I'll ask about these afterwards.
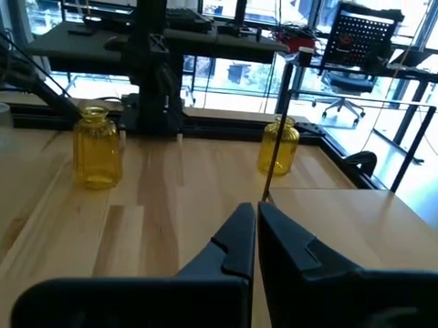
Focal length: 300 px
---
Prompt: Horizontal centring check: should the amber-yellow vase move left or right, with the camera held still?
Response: Right.

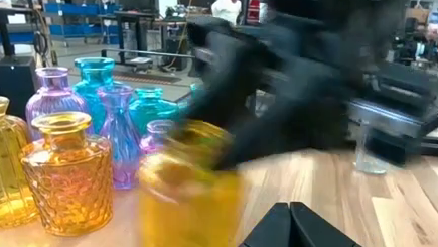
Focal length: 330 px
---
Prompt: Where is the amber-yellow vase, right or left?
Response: Left.

